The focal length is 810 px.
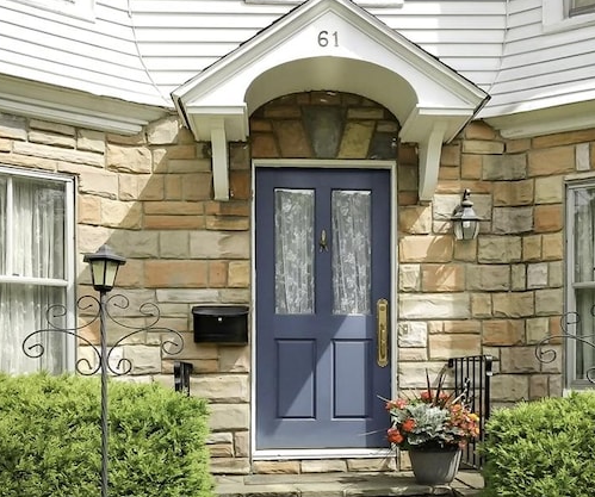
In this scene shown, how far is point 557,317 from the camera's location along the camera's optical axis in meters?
5.67

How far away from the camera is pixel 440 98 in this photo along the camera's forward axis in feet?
17.3

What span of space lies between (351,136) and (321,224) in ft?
2.23

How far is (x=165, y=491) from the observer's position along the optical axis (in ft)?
13.5

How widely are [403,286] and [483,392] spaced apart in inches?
37.3

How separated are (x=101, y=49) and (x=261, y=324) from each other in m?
2.23

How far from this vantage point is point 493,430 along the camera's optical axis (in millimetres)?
4332

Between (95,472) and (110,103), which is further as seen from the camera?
(110,103)

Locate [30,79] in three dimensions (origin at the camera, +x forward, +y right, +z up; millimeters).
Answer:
(5231, -1695, 1076)

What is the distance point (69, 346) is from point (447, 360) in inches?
104

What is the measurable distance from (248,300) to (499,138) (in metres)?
2.20

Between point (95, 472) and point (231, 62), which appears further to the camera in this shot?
point (231, 62)

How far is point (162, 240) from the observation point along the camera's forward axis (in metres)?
5.77

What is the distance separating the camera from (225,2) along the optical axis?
5.97 metres

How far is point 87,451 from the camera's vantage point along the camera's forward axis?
4.08 metres

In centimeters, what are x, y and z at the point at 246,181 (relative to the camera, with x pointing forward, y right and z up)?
(580, -36, 48)

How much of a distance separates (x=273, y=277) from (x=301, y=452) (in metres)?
1.28

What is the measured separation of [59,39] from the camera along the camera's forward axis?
551 centimetres

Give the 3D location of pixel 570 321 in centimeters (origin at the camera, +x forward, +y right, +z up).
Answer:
(565, 193, -51)

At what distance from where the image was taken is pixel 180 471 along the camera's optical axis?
13.7 ft
